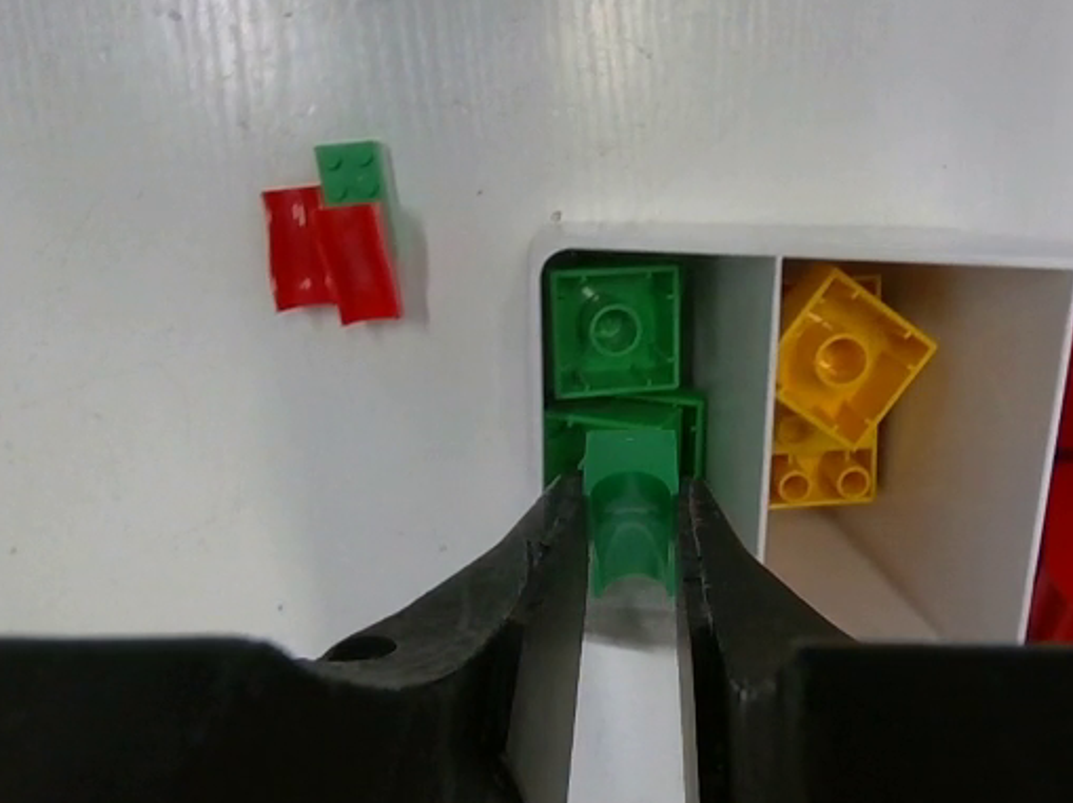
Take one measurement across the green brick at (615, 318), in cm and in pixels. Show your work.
True span ≈ 3.1 cm
Edges: (614, 265), (618, 392)
Apparent span = √((618 − 614)² + (392 − 265)²) = 127 px
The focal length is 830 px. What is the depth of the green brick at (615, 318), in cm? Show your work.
Distance = focal length × true span / apparent span = 830 × 3.1 / 127 = 20.3 cm
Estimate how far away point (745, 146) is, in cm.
24.6
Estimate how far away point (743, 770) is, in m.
0.044
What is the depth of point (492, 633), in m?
0.080
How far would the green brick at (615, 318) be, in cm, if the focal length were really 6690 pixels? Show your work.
Distance = focal length × true span / apparent span = 6690 × 3.1 / 127 = 163.3 cm
